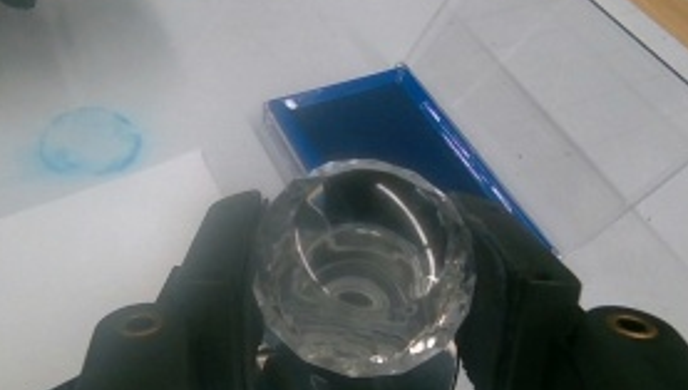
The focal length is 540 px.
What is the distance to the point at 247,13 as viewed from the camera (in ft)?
1.111

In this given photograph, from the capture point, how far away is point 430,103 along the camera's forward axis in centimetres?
29.3

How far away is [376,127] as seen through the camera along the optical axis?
0.279 metres

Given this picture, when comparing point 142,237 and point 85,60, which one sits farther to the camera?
point 85,60

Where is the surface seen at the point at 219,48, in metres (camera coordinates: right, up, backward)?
(-0.073, 0.086, -0.316)

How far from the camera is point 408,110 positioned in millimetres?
290

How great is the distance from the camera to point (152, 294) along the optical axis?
219 millimetres

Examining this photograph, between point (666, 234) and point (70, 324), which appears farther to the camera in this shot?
point (666, 234)

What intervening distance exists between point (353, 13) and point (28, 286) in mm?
251

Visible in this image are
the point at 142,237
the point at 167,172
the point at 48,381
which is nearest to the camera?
the point at 48,381

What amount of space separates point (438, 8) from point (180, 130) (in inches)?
7.95

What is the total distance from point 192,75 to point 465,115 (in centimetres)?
15.6

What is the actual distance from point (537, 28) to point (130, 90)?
0.706 feet

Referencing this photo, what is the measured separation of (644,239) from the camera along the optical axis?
28.4 centimetres

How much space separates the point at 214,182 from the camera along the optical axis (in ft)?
0.850

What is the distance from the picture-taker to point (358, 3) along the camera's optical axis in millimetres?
364

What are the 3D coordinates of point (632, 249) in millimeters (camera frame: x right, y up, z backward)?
(144, -28, -278)
